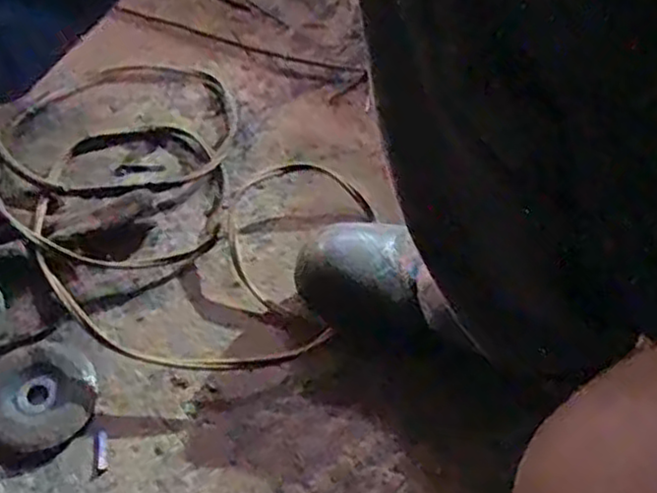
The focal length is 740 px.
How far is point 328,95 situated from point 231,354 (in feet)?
1.003

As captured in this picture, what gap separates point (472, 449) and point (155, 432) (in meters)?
0.237

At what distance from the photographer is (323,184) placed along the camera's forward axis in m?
0.677

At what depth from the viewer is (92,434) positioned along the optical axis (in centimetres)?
54.1

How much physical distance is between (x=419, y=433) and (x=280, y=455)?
106 millimetres

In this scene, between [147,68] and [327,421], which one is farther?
[147,68]

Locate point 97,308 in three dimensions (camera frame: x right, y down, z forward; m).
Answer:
(-0.187, 0.050, 0.597)

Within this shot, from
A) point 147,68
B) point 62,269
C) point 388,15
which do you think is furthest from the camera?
point 147,68

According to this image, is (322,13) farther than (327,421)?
Yes

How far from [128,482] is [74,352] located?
0.362ft

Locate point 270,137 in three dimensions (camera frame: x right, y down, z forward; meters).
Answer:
(-0.056, -0.106, 0.720)

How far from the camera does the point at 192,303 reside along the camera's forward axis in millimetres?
609

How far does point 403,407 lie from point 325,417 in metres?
0.061

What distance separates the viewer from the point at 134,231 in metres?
0.633

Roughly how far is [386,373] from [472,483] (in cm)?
10.2

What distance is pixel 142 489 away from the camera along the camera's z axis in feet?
1.717

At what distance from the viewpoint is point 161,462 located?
53.5 cm

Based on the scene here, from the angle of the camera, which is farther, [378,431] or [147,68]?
[147,68]

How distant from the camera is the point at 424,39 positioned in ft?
1.091

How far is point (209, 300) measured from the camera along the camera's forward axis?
612mm

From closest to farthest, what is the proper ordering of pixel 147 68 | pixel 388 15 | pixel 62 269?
pixel 388 15 → pixel 62 269 → pixel 147 68

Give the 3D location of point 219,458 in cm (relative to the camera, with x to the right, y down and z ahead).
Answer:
(-8.0, 15.5, 54.2)

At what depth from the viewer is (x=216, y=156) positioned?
2.272ft
